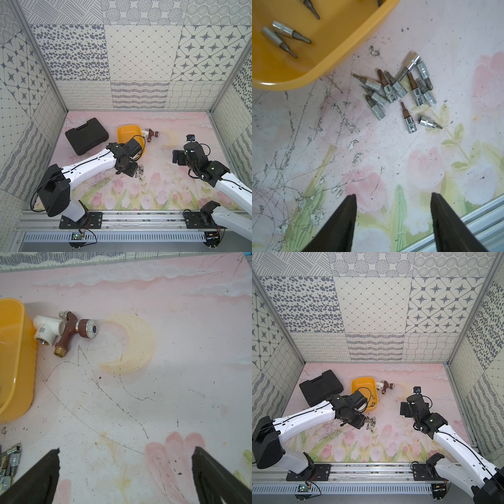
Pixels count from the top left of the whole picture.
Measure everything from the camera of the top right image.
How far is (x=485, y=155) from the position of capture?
0.192 m

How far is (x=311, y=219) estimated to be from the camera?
0.727 ft

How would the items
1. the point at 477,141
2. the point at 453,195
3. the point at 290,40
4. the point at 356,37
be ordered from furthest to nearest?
1. the point at 453,195
2. the point at 477,141
3. the point at 290,40
4. the point at 356,37

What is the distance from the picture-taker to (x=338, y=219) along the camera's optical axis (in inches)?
2.99

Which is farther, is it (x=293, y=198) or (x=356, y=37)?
(x=293, y=198)

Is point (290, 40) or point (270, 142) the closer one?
point (290, 40)

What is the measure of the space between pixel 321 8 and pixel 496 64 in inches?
8.31

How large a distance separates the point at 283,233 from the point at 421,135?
0.243m

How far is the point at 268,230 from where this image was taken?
8.93 inches

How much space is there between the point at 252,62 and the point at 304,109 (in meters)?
0.063

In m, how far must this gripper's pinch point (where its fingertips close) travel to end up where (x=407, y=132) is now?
0.103

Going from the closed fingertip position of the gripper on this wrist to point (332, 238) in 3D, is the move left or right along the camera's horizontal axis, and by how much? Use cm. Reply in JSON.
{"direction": "left", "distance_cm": 3.1}

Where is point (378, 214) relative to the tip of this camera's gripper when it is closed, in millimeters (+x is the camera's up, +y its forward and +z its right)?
(-77, 123, -9)

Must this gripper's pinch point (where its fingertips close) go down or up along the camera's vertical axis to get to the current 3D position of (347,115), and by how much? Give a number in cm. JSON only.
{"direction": "up", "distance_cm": 6.0}

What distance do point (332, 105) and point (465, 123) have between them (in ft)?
0.571

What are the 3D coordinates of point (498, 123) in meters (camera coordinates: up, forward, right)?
(0.003, 0.180, 0.169)

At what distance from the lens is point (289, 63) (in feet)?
0.530

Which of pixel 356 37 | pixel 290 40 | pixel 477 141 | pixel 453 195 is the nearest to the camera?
pixel 356 37

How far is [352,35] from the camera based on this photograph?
0.099 m

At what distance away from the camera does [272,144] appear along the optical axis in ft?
0.633

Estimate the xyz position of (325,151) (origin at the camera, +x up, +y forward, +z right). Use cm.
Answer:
(-3.1, 19.4, -6.7)

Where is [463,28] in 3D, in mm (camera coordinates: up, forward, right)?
(107, 152, 100)

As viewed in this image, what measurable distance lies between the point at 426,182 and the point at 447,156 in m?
0.048

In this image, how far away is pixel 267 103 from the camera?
0.590 feet

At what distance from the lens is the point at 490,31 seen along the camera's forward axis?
5.98 inches

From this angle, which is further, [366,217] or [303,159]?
[366,217]

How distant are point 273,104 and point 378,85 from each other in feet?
0.410
